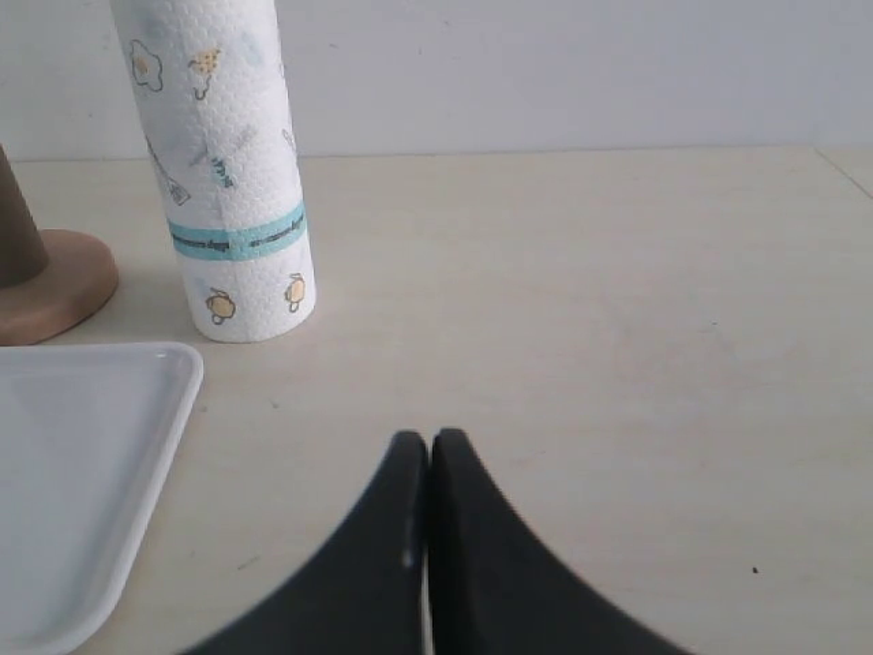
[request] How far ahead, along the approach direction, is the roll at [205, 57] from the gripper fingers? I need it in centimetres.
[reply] about 25.4 centimeters
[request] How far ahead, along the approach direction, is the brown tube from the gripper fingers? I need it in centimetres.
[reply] about 34.2 centimeters
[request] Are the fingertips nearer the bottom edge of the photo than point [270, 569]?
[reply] no
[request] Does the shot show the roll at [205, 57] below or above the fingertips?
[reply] above
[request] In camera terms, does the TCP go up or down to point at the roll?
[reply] up
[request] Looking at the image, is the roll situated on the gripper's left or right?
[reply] left
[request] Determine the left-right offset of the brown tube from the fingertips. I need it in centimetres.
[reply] 27.3 centimeters to the left
